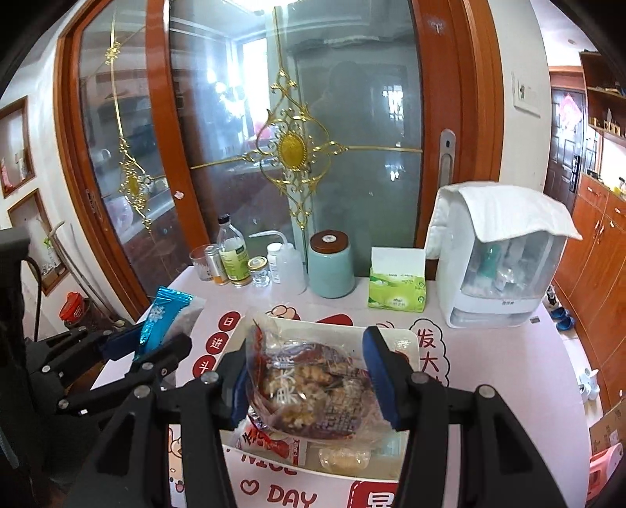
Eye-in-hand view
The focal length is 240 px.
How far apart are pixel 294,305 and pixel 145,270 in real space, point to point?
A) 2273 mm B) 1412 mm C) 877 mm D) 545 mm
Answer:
C)
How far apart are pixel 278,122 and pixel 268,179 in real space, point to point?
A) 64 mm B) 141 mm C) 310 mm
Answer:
B)
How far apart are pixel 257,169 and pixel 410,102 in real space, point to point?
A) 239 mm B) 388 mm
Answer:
B)
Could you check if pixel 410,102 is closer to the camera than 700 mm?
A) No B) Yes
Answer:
B)
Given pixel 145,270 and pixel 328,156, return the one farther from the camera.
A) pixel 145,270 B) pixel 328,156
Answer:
A)
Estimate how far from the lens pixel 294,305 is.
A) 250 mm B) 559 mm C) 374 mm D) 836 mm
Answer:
B)
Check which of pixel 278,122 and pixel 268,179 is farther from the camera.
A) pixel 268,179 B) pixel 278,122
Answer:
A)
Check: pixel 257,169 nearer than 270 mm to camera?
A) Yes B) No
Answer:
B)
